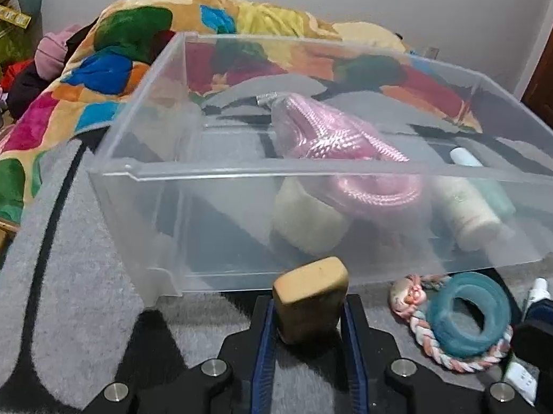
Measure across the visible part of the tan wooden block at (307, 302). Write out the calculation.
Actual size ≈ 2.5 cm
Edges: (275, 311), (347, 291)
Size in the image = √((347 − 275)² + (311 − 291)²) = 75 px
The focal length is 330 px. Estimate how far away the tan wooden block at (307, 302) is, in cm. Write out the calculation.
Distance = focal length × actual size ÷ size in the image = 330 × 2.5 ÷ 75 = 11.0 cm
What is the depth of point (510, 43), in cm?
168.4
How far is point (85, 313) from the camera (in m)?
0.119
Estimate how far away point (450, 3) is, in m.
1.449
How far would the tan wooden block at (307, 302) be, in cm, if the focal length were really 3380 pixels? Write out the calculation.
Distance = focal length × actual size ÷ size in the image = 3380 × 2.5 ÷ 75 = 112.7 cm
